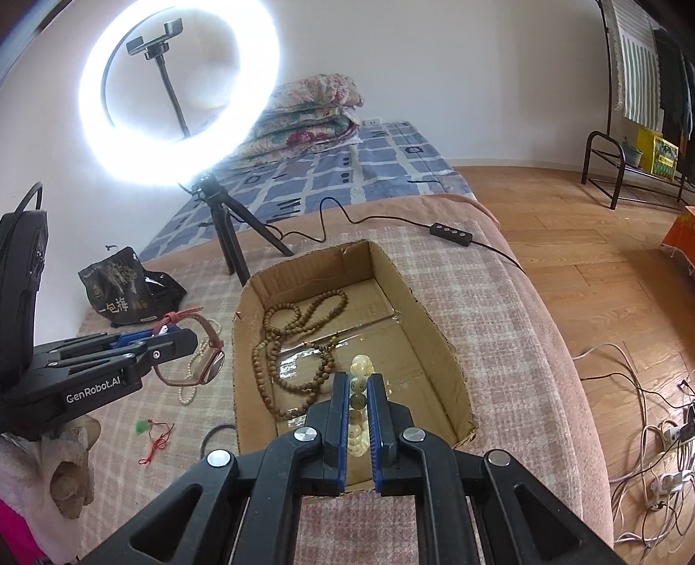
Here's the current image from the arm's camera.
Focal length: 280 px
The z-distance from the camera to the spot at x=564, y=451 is 15 centimeters.
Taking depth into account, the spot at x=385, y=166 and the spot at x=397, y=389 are 68 centimeters apart.
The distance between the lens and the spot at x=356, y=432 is 12 centimeters.
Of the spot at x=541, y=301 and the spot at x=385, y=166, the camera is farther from the spot at x=385, y=166.
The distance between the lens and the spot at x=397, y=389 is 24 centimeters.
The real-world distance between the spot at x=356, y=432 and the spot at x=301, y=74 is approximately 162 centimeters.
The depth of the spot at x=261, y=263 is 47 centimeters.
